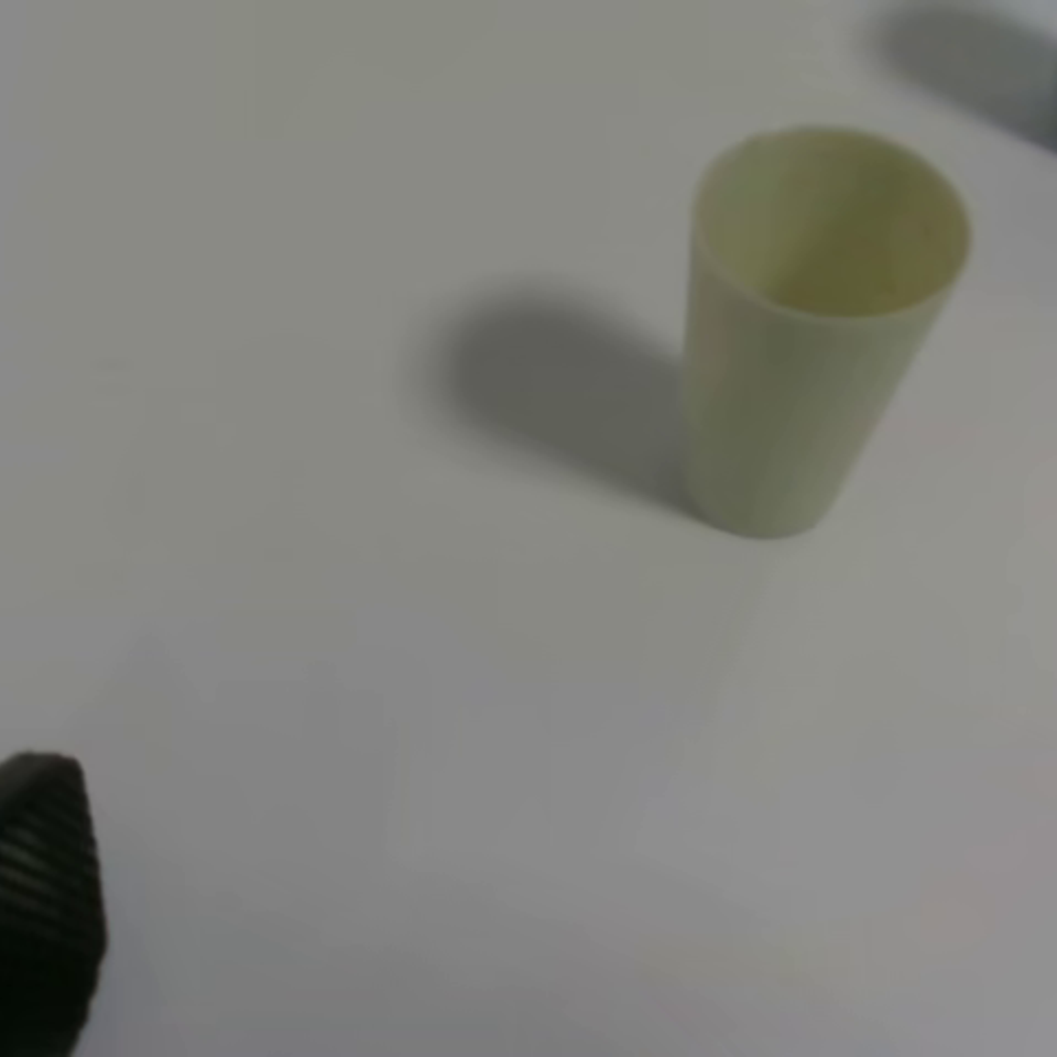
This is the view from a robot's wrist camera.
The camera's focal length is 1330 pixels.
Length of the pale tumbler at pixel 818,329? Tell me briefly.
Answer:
About 11.0 centimeters, I think.
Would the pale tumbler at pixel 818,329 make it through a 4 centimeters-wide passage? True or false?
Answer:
False.
